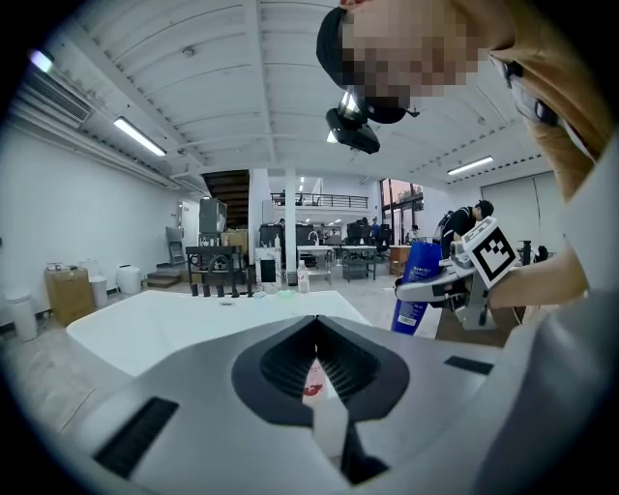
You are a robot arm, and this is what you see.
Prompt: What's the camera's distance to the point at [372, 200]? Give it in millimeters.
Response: That's 4819 mm.

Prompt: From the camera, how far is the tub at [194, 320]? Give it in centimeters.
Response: Approximately 58.2 cm.

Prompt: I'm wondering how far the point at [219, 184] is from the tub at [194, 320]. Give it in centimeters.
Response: Roughly 406.2 cm.

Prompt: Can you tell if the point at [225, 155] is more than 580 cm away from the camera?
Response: no

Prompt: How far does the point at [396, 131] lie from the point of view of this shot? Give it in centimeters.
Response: I'd estimate 201.1 cm.

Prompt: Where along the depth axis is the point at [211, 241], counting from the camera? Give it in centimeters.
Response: Roughly 272.6 cm.

